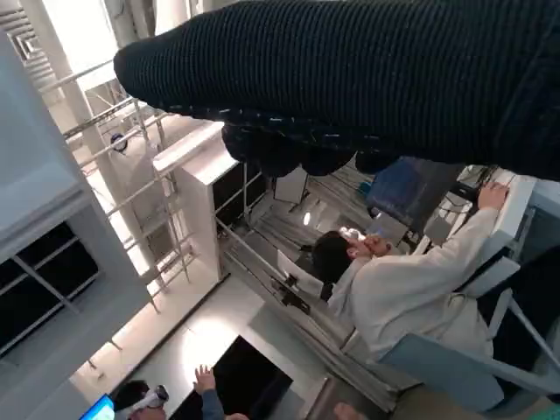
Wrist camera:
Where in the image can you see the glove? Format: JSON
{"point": [367, 79]}
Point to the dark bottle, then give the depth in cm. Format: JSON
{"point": null, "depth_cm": null}
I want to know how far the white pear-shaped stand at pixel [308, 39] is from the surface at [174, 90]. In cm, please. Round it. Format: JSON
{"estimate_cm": null}
